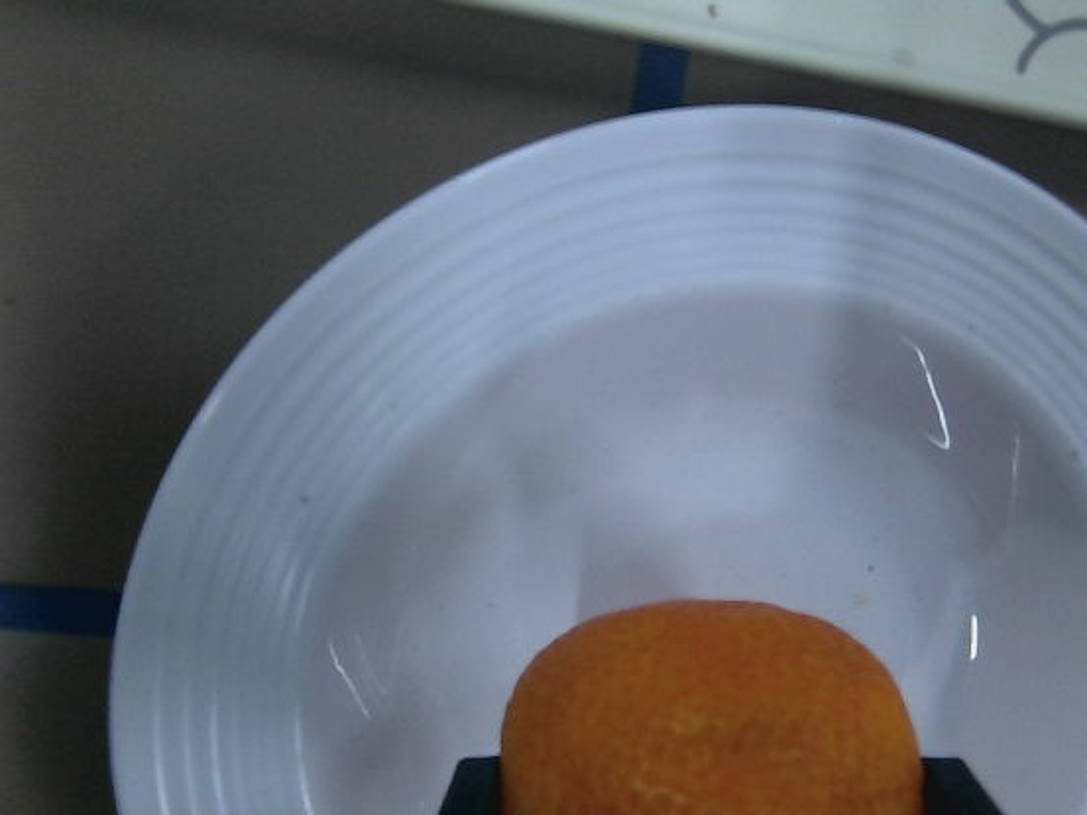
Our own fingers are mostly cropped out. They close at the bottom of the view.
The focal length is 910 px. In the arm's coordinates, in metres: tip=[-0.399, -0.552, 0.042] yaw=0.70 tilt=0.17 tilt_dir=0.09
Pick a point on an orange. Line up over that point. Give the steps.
Orange: pixel (714, 764)
Where the gripper would land: (664, 697)
Offset right in the image ≈ -0.006 m (measured parallel to the ground, though from here the point appears right of the landing spot)
Offset up in the image ≈ 0.023 m (measured parallel to the ground, though from here the point appears below the landing spot)
Image right, in the arm's axes = (cos(yaw), sin(yaw)) = (cos(0.70), sin(0.70)) = (0.765, 0.644)
Image up, in the arm's axes = (-sin(yaw), cos(yaw)) = (-0.644, 0.765)
Move = offset right × image right + offset up × image up = -0.006 × (0.765, 0.644) + 0.023 × (-0.644, 0.765) = (-0.019, 0.014) m
Target = tip + move = (-0.399, -0.552) + (-0.019, 0.014) = (-0.418, -0.538) m
Length of the move = √((-0.019)² + 0.014²) = 0.024 m
Lined up already (within 0.02 m)? 0.024 ≥ 0.02, so no
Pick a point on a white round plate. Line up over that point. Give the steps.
White round plate: pixel (797, 358)
Where the gripper would land: (664, 697)
Offset right in the image ≈ 0.023 m
Offset up in the image ≈ 0.075 m
Image right, in the arm's axes = (cos(yaw), sin(yaw)) = (cos(0.70), sin(0.70)) = (0.765, 0.644)
Image up, in the arm's axes = (-sin(yaw), cos(yaw)) = (-0.644, 0.765)
Move = offset right × image right + offset up × image up = 0.023 × (0.765, 0.644) + 0.075 × (-0.644, 0.765) = (-0.031, 0.072) m
Target = tip + move = (-0.399, -0.552) + (-0.031, 0.072) = (-0.430, -0.480) m
Length of the move = √((-0.031)² + 0.072²) = 0.078 m
Lined up already (within 0.02 m)? 0.078 ≥ 0.02, so no
